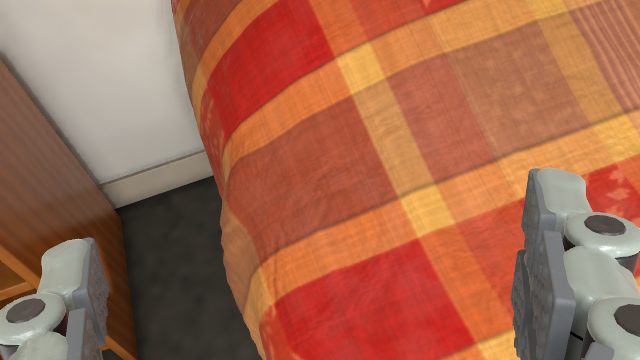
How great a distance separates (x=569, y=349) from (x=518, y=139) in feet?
1.692

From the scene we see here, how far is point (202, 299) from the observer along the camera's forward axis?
1079 millimetres

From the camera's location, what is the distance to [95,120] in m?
1.063

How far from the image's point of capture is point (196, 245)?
116.5 centimetres

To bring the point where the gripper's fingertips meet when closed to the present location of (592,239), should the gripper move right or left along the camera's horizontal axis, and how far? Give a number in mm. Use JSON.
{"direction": "right", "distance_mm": 58}

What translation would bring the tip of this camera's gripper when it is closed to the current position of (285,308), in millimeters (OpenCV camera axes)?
(-33, 112, 371)

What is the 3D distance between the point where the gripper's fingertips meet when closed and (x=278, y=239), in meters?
0.410

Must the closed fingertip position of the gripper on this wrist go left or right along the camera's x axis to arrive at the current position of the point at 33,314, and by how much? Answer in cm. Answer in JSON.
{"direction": "left", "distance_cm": 6.0}

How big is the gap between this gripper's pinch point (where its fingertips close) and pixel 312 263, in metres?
0.390

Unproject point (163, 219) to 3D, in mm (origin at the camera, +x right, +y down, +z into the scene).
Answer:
(-381, 96, 1222)

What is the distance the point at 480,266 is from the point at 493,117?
17.6 cm

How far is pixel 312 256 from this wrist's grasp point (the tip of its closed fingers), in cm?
39.3

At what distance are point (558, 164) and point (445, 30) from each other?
0.204 metres

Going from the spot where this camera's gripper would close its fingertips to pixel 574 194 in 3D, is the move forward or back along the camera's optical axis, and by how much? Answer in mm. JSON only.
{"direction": "back", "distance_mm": 24}

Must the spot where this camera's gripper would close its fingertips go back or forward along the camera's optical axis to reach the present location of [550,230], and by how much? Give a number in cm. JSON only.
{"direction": "back", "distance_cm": 3.0}

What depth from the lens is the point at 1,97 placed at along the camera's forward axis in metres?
0.806

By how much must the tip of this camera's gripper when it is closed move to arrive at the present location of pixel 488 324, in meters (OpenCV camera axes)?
(0.163, 0.117, 0.333)

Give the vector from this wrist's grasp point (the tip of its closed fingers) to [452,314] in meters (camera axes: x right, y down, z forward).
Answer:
(0.131, 0.110, 0.342)

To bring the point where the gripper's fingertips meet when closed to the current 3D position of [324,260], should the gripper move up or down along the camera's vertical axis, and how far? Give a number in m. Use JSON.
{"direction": "down", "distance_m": 0.064}

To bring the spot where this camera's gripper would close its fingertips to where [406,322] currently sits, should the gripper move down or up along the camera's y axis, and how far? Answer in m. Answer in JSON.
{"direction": "down", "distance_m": 0.118}
